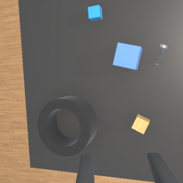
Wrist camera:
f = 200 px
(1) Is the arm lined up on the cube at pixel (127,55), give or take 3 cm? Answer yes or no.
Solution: No.
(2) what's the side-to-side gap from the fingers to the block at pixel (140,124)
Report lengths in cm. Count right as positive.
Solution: 8.3
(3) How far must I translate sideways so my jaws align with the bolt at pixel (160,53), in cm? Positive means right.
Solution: 11.8
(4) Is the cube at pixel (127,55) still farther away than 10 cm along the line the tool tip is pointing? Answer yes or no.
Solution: Yes.
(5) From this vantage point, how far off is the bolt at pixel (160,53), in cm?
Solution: 37.2
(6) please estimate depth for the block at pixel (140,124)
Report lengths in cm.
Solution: 37.6
